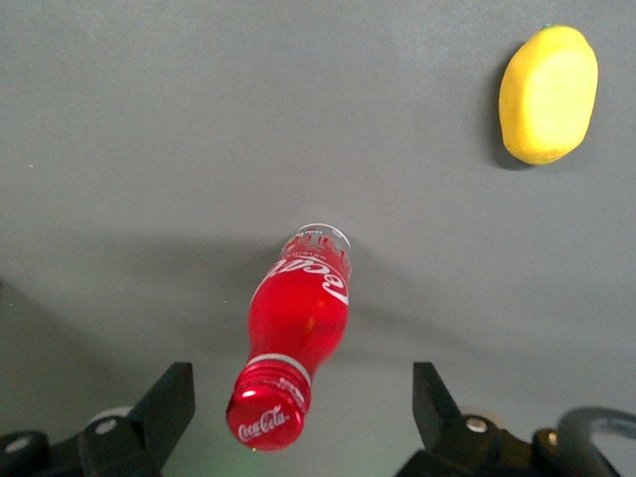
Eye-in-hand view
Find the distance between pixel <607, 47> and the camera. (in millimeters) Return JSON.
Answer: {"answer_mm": 261}
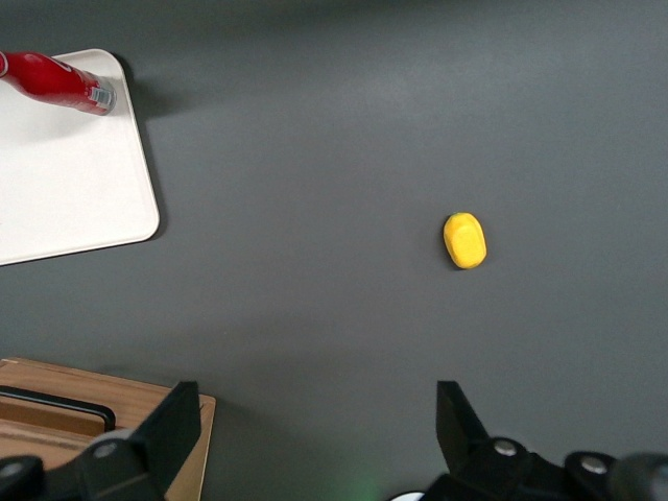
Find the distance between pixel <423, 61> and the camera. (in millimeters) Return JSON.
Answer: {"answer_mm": 556}
